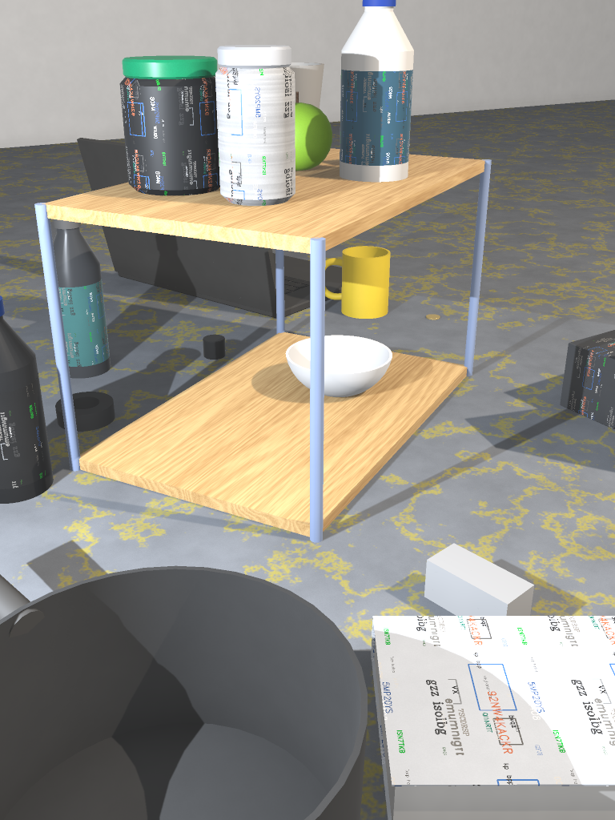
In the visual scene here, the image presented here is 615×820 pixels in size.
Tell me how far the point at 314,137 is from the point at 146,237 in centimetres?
54.7

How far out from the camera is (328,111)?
3.382 m

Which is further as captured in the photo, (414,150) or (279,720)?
(414,150)

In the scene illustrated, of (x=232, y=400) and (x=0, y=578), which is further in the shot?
(x=232, y=400)

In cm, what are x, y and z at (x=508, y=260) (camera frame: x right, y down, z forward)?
(35.4, -26.4, 149.8)

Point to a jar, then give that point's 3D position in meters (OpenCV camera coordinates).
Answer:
[256, 124], at (-0.040, -0.225, 0.668)

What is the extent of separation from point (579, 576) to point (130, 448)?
0.429 metres

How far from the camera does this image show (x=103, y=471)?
79.7cm

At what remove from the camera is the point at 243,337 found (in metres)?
1.143

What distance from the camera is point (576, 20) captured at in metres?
3.957

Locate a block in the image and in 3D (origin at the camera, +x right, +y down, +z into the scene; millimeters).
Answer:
(475,585), at (117, 123, 593)

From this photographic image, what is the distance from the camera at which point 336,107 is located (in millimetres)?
3396

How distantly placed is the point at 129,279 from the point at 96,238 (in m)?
0.303

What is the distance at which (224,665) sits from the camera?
1.625 ft

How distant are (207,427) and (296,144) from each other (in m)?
0.293

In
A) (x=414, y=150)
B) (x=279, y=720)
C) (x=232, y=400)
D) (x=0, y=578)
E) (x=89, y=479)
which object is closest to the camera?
(x=0, y=578)

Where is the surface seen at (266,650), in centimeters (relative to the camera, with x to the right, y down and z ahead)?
(-2.3, 13.6, 47.8)

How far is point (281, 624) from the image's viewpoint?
46.4 cm

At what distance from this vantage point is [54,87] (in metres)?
2.771
